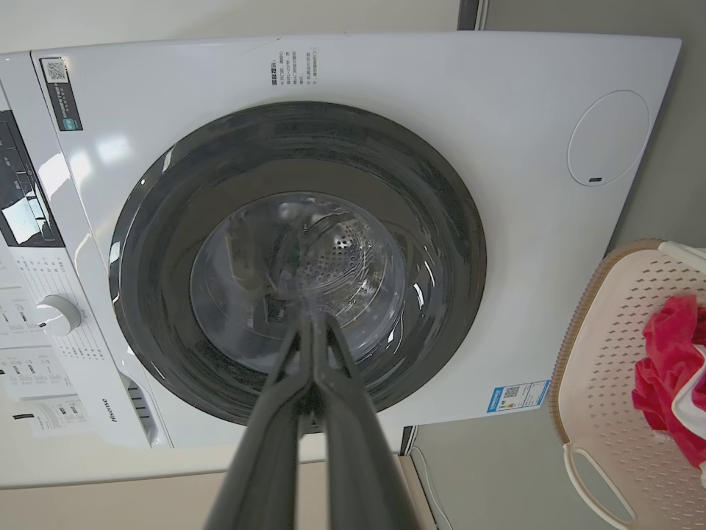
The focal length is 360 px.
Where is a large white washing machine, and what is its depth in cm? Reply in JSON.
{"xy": [237, 182], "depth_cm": 43.0}
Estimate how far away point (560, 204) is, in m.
0.503
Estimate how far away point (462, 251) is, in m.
0.493
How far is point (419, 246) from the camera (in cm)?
49.9
